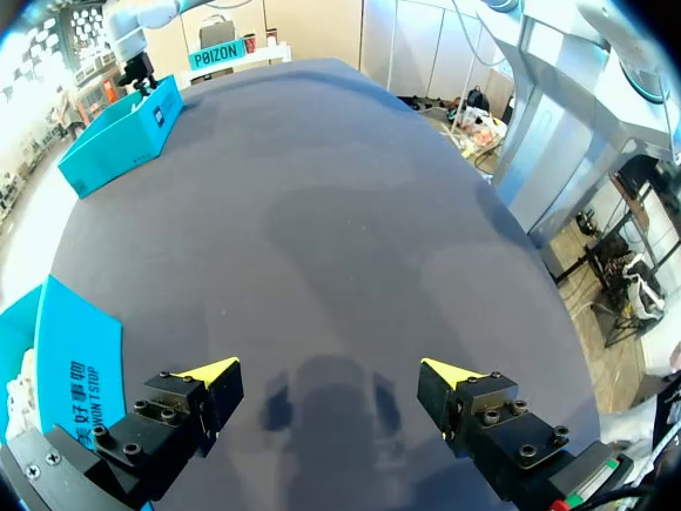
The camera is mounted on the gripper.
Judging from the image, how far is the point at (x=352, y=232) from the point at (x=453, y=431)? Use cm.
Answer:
27.4 centimetres
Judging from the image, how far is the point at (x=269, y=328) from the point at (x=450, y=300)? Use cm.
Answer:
21.1 centimetres
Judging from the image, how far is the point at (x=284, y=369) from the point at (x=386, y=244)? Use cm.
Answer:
19.2 centimetres
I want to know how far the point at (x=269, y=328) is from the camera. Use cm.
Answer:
24.9 centimetres
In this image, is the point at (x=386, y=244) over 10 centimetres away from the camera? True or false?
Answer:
true
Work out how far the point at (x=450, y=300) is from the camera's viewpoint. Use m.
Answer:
0.274 metres
